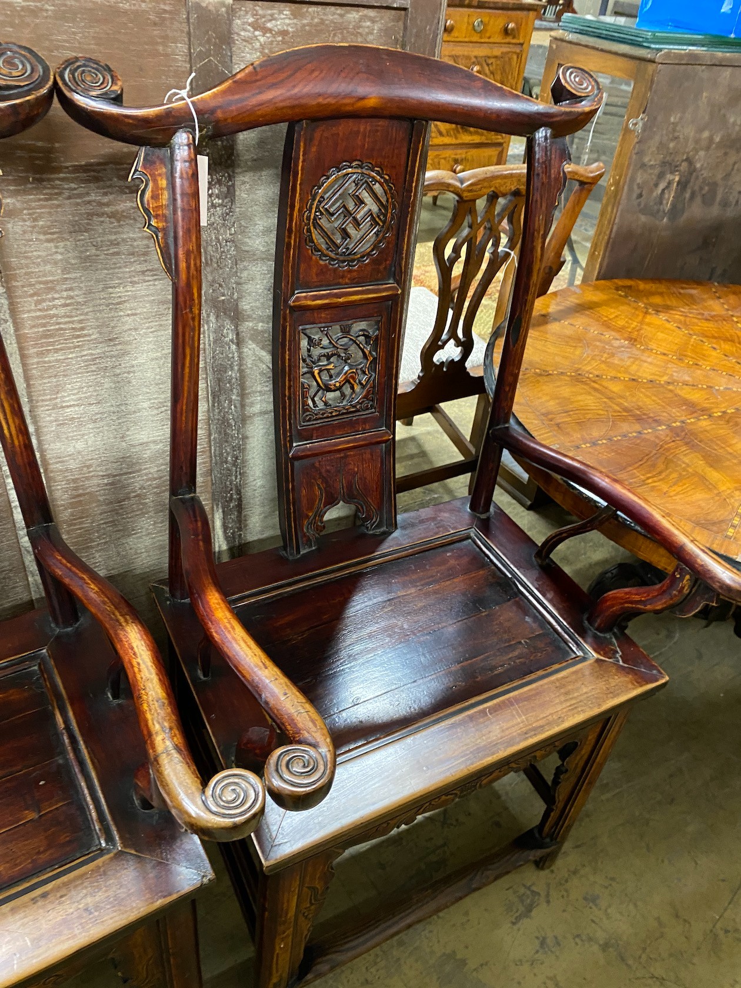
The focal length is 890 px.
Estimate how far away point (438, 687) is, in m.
1.035
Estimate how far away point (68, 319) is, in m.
0.996
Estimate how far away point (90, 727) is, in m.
0.940
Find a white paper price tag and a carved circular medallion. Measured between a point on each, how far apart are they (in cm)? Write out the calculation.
White paper price tag: at (203, 187), depth ≈ 94.4 cm
Carved circular medallion: at (350, 213), depth ≈ 97.9 cm
Difference in the image plane ≈ 15.5 cm
Depth difference = 97.9 − 94.4 = 3.5 cm
Total distance = √(difference in the image plane² + depth difference²) = √(15.5² + 3.5²) = 15.9 cm
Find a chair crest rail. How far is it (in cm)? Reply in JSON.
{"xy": [324, 96], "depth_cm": 87.2}
